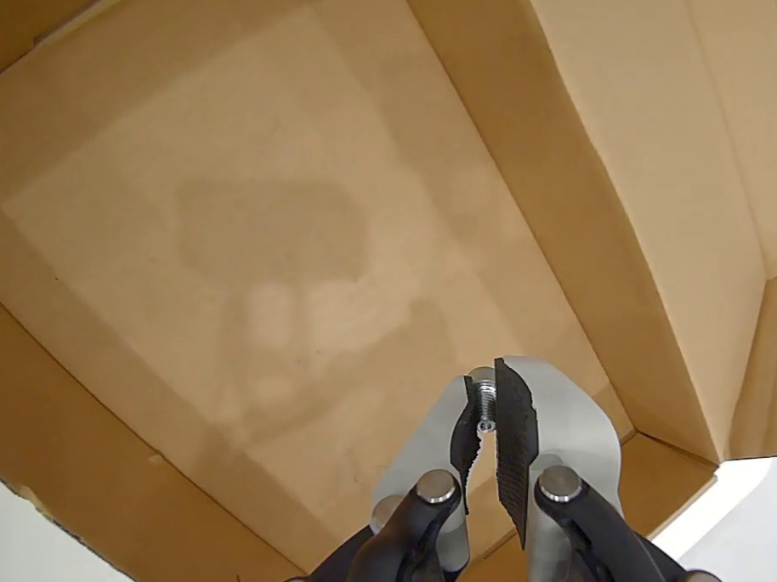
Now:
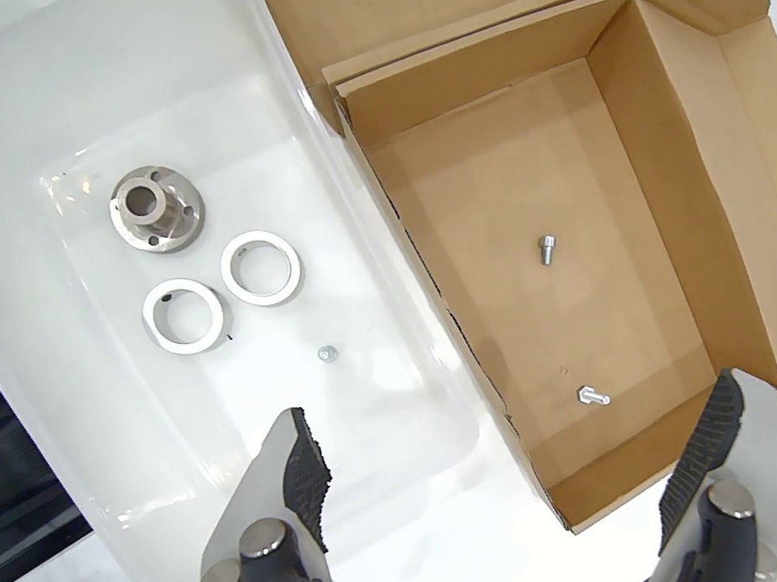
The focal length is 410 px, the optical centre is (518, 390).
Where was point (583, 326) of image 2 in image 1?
[405, 395]
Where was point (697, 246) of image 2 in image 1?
[582, 250]
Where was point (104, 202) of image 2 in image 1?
out of view
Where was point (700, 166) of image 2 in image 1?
[565, 106]
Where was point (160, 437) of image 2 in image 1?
out of view
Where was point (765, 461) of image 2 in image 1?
moved
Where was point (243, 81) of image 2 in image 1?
out of view
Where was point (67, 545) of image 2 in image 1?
out of view
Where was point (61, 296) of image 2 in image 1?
out of view
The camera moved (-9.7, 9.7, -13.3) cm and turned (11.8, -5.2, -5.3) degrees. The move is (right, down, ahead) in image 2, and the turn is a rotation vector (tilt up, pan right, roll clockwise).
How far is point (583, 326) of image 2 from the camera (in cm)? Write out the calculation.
In image 1: (405, 395)
Lens distortion: small
With the camera's turn undone = (405, 395) rotated by (-11.8, 5.2, 5.3) degrees = (438, 471)
Parallax in x = 438 − 583 = -145 px
Pixels from centre = 438 − 518 = -80 px
Depth = (focal length × move right − pixels from centre × move ahead) ÷ parallax = (410 × (-9.7) − (-80) × (-13.3)) ÷ (-145) = (-3977 − 1064) ÷ (-145) = -5041 ÷ (-145) = 34.8 cm
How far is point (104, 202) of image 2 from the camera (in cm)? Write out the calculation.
In image 1: out of view, so can't triangulate
Depth ≈ 25.5 cm
